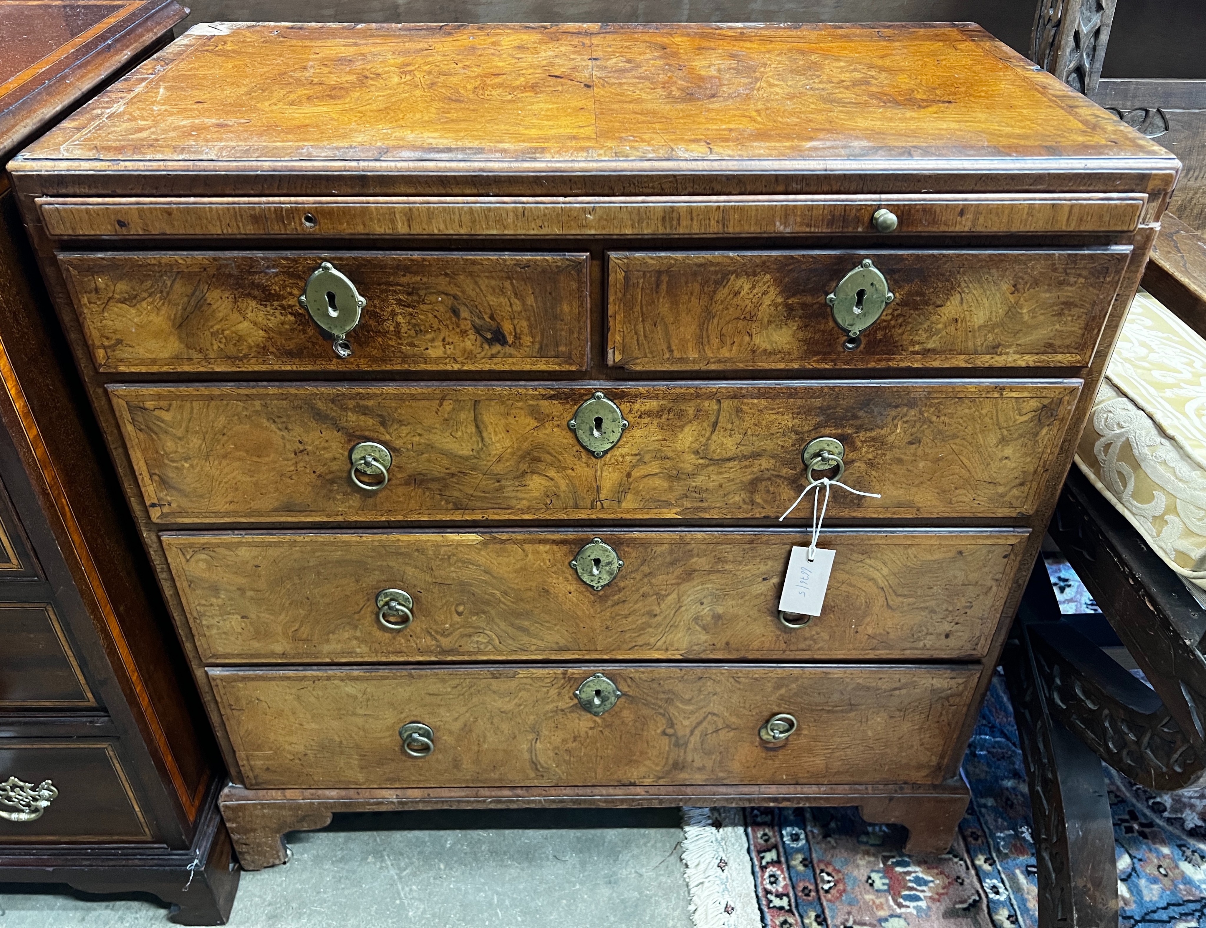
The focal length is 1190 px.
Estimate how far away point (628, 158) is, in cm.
88.7
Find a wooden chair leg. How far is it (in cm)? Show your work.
Location: (1061, 800)
Endpoints: (1040, 562), (1090, 927)
Size in pixels = sqrt((1090 - 1040)^2 + (927 - 562)^2) = 368 px
Real size: about 37.2 cm
Depth = focal length * real size / size in pixels = 1190 * 37.2 / 368 = 120.3 cm
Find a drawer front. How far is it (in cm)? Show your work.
Location: (566, 475)
Endpoints: (132, 453), (1058, 446)
Size in pixels = sqrt((1058 - 132)^2 + (453 - 446)^2) = 926 px
Real size: about 77.5 cm
Depth = focal length * real size / size in pixels = 1190 * 77.5 / 926 = 99.6 cm
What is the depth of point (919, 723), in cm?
117.7
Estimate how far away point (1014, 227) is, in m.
0.897
